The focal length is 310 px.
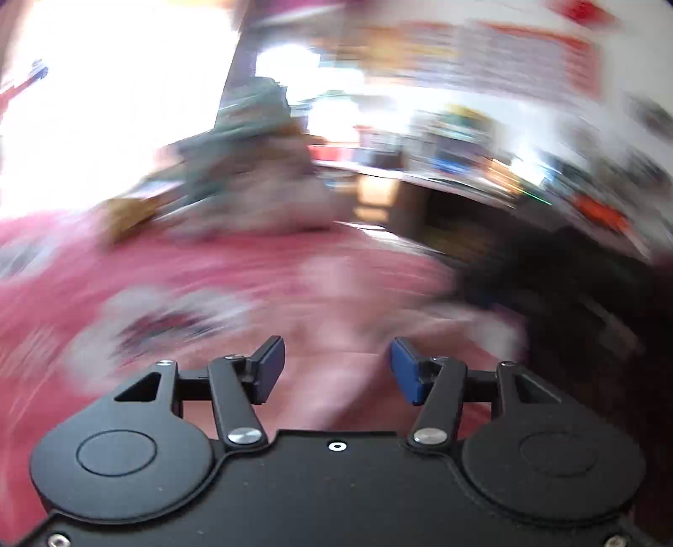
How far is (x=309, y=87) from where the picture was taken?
1836 mm

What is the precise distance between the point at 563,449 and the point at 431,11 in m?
2.278

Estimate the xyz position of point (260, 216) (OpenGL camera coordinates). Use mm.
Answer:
(-153, 110, -605)

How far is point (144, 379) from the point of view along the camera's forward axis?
78 millimetres

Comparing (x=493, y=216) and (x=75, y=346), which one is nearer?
(x=75, y=346)

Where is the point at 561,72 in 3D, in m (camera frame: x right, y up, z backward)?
(1.220, 1.088, -1.117)

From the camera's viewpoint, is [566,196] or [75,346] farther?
[566,196]

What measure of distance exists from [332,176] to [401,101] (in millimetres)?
1424

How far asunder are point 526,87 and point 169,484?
6.353 ft

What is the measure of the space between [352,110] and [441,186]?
1125 millimetres

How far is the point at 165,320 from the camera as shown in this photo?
0.286 metres

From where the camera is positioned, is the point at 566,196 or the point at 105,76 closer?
the point at 566,196

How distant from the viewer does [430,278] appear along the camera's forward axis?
1.710ft

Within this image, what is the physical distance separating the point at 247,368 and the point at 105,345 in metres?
0.223

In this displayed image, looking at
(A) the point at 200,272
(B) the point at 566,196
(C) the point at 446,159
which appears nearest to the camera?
(A) the point at 200,272

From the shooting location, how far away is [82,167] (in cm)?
197.4

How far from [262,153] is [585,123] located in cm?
162.6

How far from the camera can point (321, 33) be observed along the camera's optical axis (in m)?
1.681

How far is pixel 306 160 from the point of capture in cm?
63.5

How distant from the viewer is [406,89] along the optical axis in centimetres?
169.4

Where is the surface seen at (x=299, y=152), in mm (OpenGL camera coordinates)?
(-82, 250, -625)

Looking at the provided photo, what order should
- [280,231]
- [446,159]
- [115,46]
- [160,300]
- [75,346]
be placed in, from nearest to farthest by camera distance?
[75,346] → [160,300] → [280,231] → [446,159] → [115,46]

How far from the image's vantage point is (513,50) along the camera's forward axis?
4.065ft
